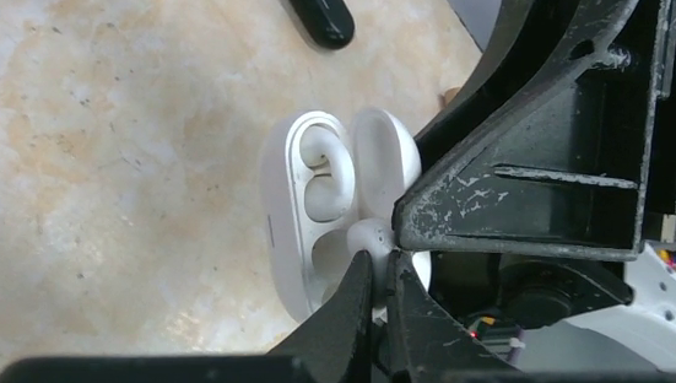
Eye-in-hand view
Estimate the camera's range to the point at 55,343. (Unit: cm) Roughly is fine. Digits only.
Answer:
26
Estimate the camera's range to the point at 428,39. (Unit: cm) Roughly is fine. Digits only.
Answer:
51
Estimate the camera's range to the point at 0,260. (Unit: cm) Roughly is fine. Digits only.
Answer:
26
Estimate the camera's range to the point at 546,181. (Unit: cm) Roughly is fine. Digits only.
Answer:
16
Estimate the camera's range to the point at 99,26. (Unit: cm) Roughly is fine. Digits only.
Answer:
31
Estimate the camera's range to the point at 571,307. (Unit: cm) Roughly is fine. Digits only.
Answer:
32
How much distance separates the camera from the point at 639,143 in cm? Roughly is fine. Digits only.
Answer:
16
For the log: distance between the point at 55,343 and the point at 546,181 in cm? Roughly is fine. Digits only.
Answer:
24
